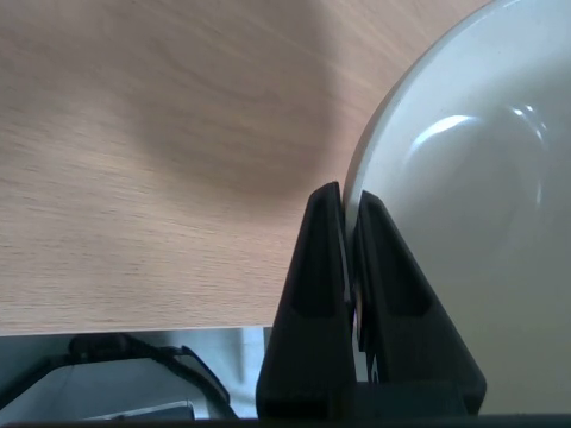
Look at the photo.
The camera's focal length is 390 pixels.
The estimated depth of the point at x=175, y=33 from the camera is 6.1 inches.
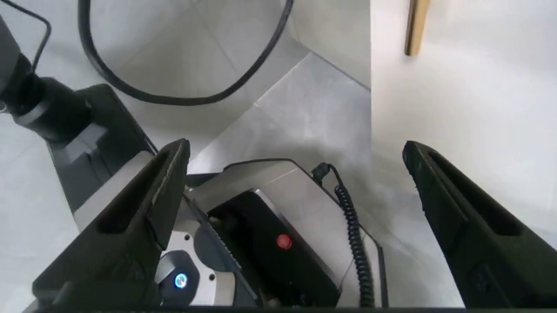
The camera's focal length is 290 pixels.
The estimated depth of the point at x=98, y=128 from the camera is 23.3 inches.
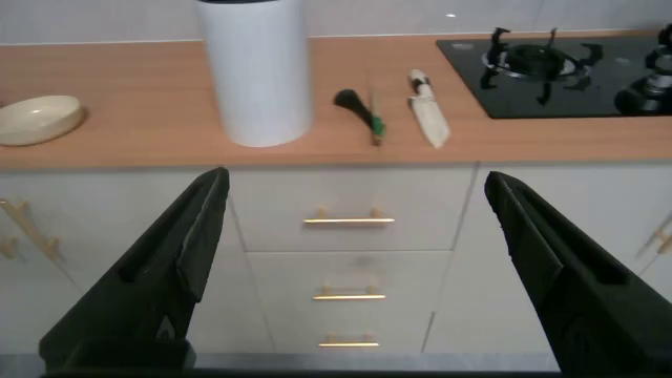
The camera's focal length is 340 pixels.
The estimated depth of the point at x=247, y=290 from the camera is 29.0 inches.
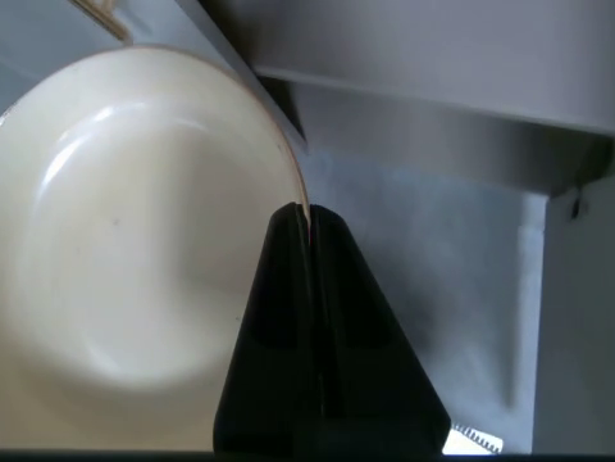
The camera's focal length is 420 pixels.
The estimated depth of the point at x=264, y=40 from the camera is 17.0 inches.
